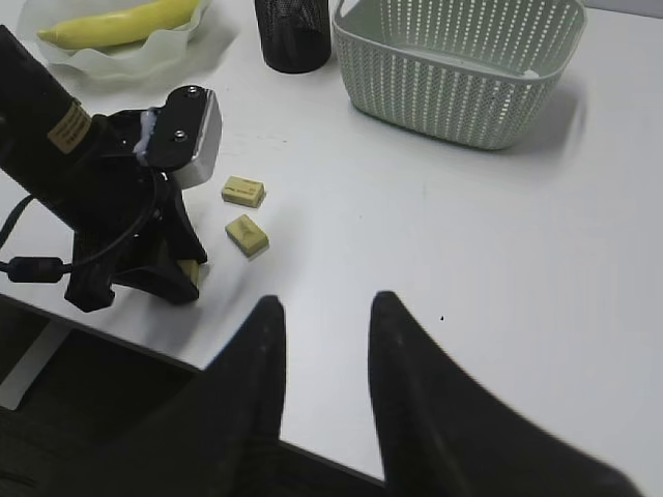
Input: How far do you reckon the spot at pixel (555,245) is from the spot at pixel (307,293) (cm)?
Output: Estimated: 19.7 centimetres.
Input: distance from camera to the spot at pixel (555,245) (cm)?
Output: Roughly 39.9 centimetres from the viewpoint.
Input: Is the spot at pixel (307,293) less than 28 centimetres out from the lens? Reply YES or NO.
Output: NO.
